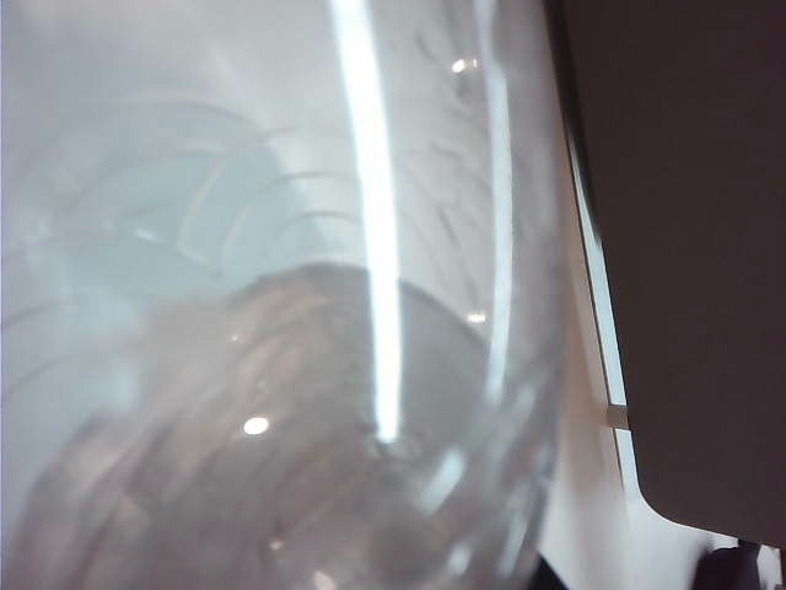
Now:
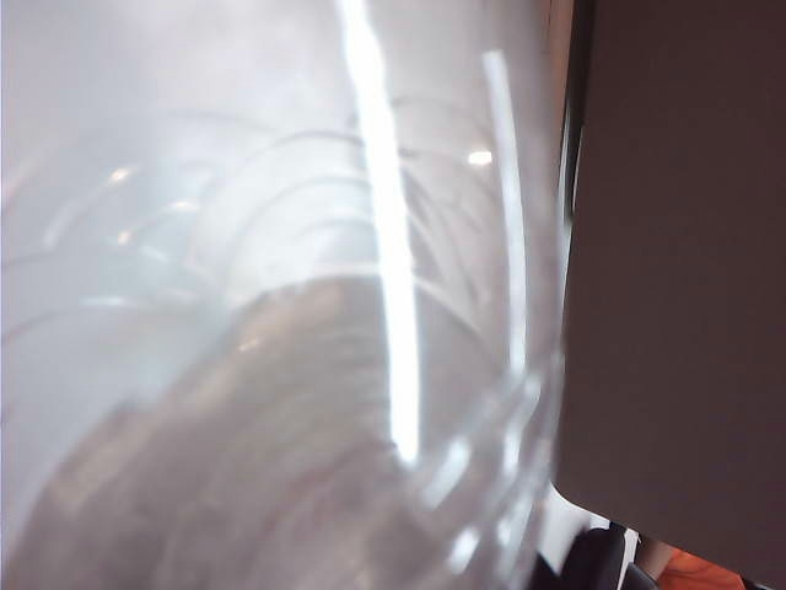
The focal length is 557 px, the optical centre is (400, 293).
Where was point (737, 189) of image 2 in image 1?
[750, 171]
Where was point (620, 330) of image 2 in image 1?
[675, 332]
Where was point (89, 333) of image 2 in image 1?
[157, 421]
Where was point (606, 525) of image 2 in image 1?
[733, 544]
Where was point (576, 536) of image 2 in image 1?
[699, 558]
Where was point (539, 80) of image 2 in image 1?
[532, 116]
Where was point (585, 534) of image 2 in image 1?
[709, 555]
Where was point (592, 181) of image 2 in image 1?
[608, 195]
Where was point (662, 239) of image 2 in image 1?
[691, 234]
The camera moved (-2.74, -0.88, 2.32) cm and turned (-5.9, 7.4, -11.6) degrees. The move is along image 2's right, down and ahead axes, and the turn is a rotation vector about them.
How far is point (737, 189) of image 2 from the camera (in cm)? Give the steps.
Same point in image 1: (750, 171)
Lens distortion: small
Without the rotation = (750, 171) rotated by (5.9, -7.4, 11.6) degrees = (685, 184)
Disparity in x = 685 - 737 = -52 px
Pixels from centre = 685 - 400 = 285 px
Depth = (focal length × move right - pixels from centre × move ahead) / disparity = (557 × (-2.74) - 285 × 2.32) / (-52) = (-1526.18 - 661.2) / (-52) = -2187.38 / (-52) = 42.1 cm
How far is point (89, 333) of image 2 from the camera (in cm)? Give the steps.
Same point in image 1: (157, 421)
Lens distortion: small
Without the rotation = (157, 421) rotated by (5.9, -7.4, 11.6) degrees = (54, 308)
Disparity in x = 54 - 89 = -35 px
Pixels from centre = 54 - 400 = -346 px
Depth = (focal length × move right - pixels from centre × move ahead) / disparity = (557 × (-2.74) - (-346) × 2.32) / (-35) = (-1526.18 - (-802.72)) / (-35) = -723.46 / (-35) = 20.7 cm
